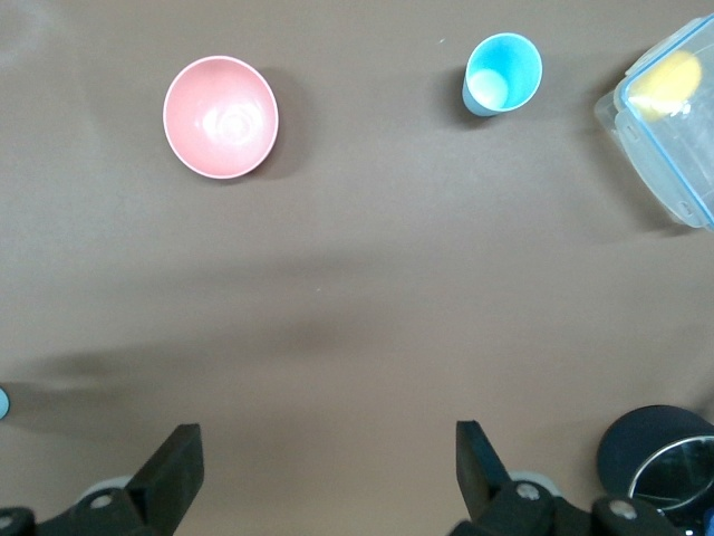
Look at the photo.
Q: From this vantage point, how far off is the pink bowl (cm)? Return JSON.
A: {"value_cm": 52.9}
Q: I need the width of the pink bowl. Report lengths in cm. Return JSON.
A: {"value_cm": 13.6}
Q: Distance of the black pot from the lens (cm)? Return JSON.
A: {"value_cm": 51.7}
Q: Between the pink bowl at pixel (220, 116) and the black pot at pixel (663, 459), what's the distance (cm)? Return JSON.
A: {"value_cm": 68.2}
